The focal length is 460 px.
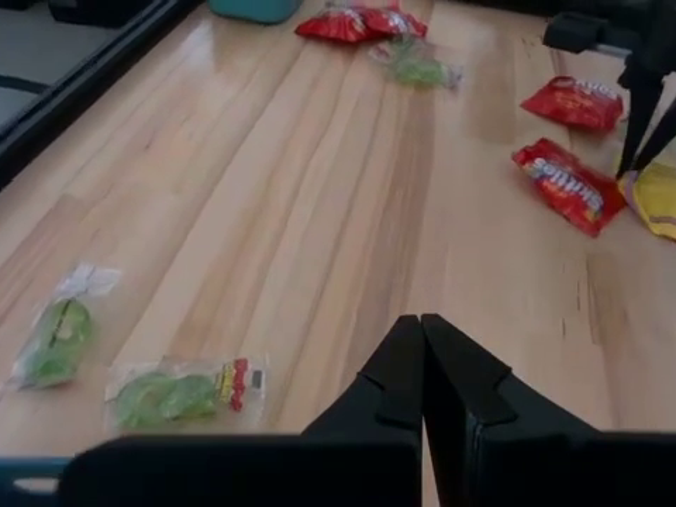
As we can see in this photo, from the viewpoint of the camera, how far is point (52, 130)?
1.135 feet

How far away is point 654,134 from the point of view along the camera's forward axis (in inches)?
11.81

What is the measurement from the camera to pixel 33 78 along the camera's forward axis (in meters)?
1.874

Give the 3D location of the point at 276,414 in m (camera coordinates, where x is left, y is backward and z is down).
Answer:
(0.029, -0.221, 0.078)

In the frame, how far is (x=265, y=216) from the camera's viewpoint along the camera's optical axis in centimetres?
30.5

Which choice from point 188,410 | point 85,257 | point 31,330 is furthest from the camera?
point 85,257

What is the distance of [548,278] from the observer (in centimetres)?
27.7

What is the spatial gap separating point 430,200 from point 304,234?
92mm

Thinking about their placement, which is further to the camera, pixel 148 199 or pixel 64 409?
pixel 148 199

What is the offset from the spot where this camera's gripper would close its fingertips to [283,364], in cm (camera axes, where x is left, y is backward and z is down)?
(4.6, -13.0, 3.7)

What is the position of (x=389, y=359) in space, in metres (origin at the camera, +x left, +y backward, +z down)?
(-0.009, -0.080, 0.019)

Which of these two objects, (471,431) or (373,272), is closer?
(471,431)

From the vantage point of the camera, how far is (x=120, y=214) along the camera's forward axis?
30.2 cm

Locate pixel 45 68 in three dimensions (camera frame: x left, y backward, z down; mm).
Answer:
(1177, -1922, -748)

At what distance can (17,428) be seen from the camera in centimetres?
21.6

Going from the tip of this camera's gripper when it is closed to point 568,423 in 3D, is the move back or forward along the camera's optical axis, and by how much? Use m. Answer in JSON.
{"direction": "back", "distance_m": 0.051}

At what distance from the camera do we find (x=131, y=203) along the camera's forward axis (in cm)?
30.9

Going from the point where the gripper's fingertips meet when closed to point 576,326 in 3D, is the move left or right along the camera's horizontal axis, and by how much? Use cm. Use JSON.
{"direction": "right", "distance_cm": 12.2}

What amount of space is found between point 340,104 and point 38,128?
0.223 m

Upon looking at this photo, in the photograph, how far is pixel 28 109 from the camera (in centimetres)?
33.9

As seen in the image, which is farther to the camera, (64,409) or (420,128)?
(420,128)

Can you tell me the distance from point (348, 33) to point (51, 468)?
41.4 centimetres

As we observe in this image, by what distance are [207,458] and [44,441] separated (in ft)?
0.738

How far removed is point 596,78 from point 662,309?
279 mm

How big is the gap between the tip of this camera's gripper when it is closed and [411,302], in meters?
0.158

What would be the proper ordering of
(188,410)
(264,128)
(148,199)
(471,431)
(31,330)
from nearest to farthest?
(471,431) → (188,410) → (31,330) → (148,199) → (264,128)

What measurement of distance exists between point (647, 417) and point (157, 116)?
15.24 inches
